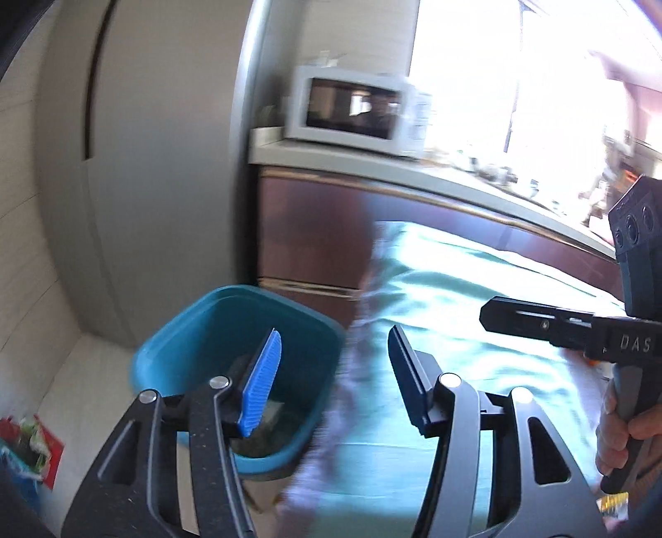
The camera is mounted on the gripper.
Question: From this vantage point, how far off is the teal plastic bin @ (199, 323), in cm? Reply in plain English.
Answer: Estimated at 27.1 cm.

Question: Check if the point at (137, 161) is closer to camera than the point at (479, 133).
Answer: Yes

Question: Can you tell how far the point at (447, 341) is from the camera, in cm? Reply in plain English.
Answer: Depth: 20.2 cm.

Question: i need the depth for the point at (344, 294)
Answer in cm. Reply in plain English.
Answer: About 73.3 cm.

Question: What's the z-distance of the point at (419, 275) from the camera, in cm? Reply in plain English.
Answer: The camera is 28.2 cm from the point at (419, 275).

